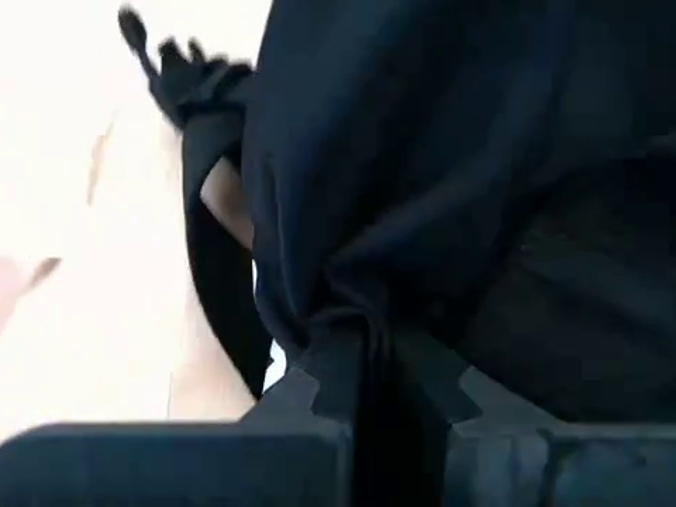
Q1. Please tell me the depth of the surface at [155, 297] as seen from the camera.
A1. 160 mm

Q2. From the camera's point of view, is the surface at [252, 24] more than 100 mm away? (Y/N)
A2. Y

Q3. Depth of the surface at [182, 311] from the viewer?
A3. 158 mm

